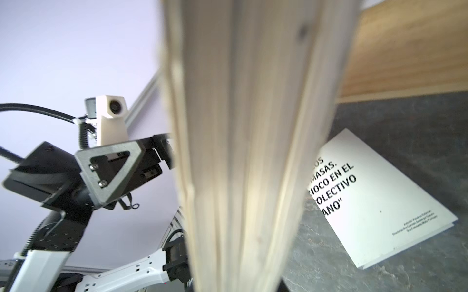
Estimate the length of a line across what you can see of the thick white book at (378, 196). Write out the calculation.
Actual span ≈ 16.2 cm
Edges: (341, 243), (399, 171)
Span in pixels = √((399 - 341)² + (243 - 171)²) = 92 px
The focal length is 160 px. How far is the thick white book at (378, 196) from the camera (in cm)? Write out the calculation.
Depth = focal length · actual span / span in pixels = 160 · 16.2 / 92 = 28.2 cm
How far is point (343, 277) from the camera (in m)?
0.31
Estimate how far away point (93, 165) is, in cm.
19.2
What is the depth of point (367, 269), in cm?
29.5
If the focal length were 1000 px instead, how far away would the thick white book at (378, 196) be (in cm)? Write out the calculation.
Depth = focal length · actual span / span in pixels = 1000 · 16.2 / 92 = 176.1 cm
